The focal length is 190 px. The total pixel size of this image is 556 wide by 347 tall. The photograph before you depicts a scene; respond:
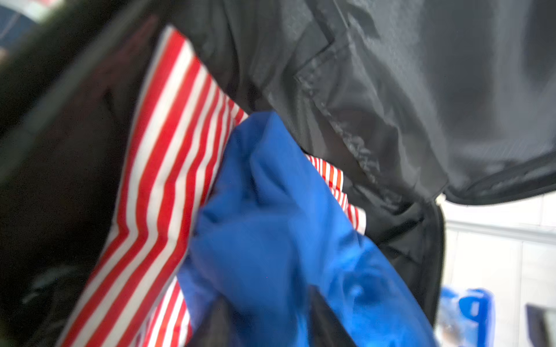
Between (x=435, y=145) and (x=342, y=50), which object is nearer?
(x=342, y=50)

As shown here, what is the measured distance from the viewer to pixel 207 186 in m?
0.110

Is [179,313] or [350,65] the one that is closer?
[179,313]

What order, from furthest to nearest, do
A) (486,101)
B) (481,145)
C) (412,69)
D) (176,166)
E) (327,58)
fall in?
(481,145) → (486,101) → (412,69) → (327,58) → (176,166)

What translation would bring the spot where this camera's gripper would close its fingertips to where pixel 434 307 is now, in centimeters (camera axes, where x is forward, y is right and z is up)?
(14.6, 20.5, -9.2)

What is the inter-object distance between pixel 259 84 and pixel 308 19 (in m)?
0.049

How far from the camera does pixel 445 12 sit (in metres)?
0.148

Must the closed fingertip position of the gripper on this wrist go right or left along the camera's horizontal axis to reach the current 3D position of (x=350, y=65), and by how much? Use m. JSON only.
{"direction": "right", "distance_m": 0.059}

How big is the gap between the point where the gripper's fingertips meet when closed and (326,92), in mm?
139

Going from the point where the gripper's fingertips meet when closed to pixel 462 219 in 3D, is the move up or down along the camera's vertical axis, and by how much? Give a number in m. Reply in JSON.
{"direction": "down", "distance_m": 0.048}

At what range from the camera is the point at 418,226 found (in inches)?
10.35

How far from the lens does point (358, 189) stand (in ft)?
0.812

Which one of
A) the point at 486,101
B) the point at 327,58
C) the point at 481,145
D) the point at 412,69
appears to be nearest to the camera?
the point at 327,58

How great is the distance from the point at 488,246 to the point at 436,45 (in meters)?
0.675

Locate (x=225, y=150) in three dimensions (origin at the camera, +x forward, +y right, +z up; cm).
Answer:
(12.0, -2.7, 1.9)

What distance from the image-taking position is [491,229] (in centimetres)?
54.5

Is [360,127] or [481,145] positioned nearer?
[360,127]

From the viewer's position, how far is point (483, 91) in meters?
0.184

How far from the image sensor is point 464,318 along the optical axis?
0.259m

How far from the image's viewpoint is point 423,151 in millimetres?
206

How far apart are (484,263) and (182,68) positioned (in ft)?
2.694

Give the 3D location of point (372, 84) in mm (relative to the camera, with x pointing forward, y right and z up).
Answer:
(154, 81, 73)

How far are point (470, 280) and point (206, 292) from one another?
765mm

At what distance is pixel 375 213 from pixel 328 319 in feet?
0.756

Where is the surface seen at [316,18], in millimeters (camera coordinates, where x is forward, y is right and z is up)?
(119, 28, 94)

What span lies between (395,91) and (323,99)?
0.218 feet

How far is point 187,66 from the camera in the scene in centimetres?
8.7
